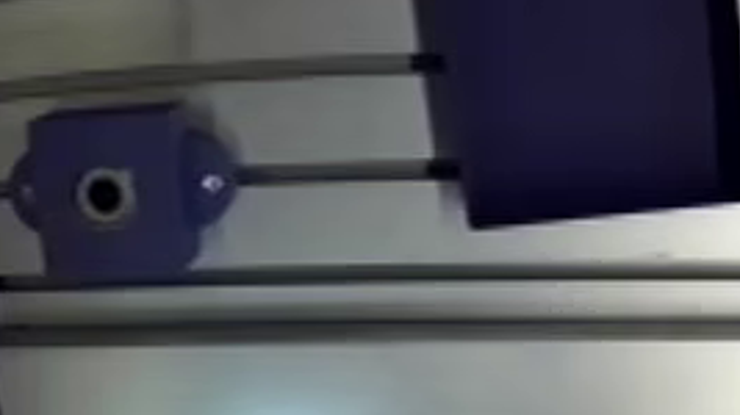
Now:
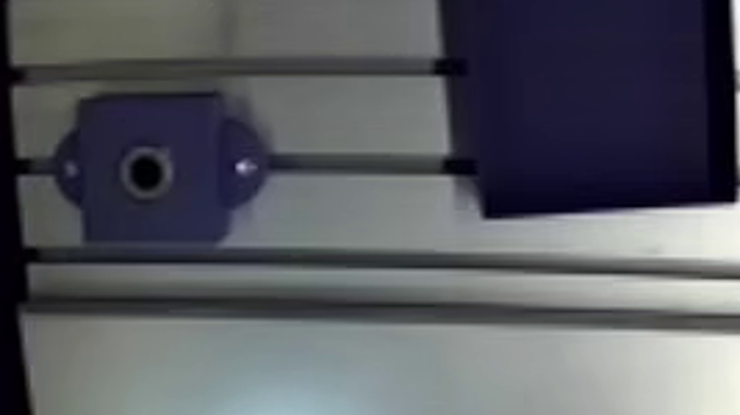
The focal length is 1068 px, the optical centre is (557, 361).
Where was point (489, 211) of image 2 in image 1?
[478, 217]
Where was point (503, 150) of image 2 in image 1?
[490, 150]
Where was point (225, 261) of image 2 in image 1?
[199, 283]
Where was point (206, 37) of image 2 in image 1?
[162, 42]
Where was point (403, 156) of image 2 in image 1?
[382, 162]
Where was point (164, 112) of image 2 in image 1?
[121, 127]
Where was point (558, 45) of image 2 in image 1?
[545, 34]
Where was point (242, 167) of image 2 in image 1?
[208, 184]
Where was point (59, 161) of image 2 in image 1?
[15, 185]
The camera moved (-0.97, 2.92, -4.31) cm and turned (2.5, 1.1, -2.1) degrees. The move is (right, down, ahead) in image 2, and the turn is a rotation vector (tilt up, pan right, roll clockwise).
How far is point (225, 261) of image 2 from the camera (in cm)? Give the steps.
Match in image 1: (199, 283)
Lens distortion: too large to triangulate
Depth ~ 54.4 cm
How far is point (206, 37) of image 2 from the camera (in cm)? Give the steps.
Match in image 1: (162, 42)
Lens distortion: too large to triangulate
Depth ~ 49.9 cm
